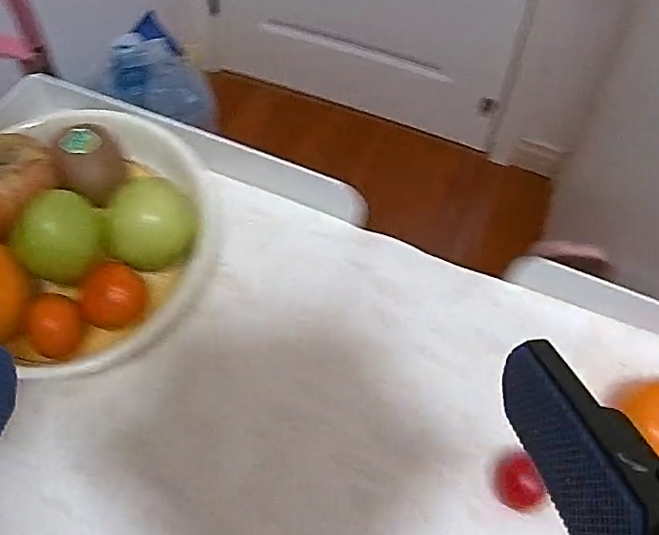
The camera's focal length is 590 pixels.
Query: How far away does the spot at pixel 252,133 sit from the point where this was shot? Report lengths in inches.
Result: 56.2
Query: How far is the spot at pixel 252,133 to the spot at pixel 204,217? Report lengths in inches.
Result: 44.9
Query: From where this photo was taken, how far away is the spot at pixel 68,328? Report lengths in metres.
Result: 0.290
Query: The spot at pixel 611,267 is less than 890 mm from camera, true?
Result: yes
